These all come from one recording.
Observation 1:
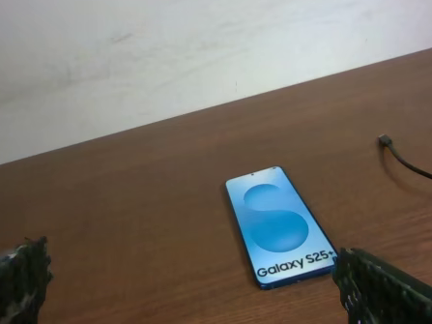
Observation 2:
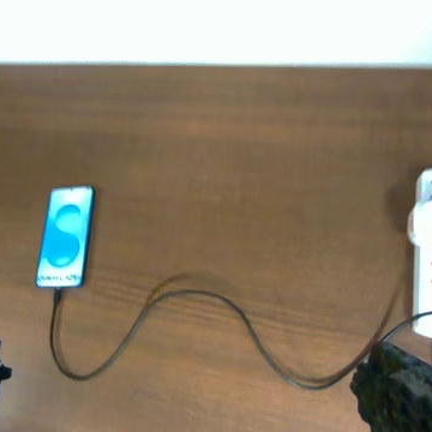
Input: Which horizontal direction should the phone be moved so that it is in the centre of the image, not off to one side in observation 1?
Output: left
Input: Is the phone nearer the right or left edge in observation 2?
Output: left
